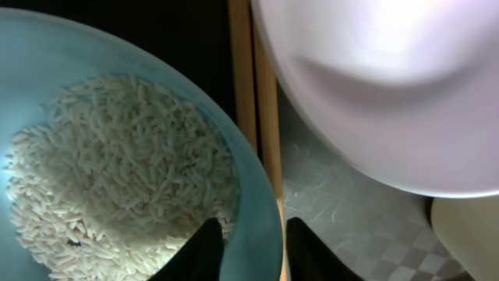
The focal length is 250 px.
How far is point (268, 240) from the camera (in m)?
0.096
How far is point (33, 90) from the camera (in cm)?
9.3
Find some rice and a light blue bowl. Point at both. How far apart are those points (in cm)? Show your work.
Rice: at (122, 171), depth ≈ 10.3 cm
Light blue bowl: at (56, 51), depth ≈ 8.7 cm
Difference across the image ≈ 4.6 cm
Depth difference = 10.3 - 8.7 = 1.6 cm
Total distance = √(difference across the image² + depth difference²) = √(4.6² + 1.6²) = 4.9 cm
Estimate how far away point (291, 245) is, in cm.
7.1
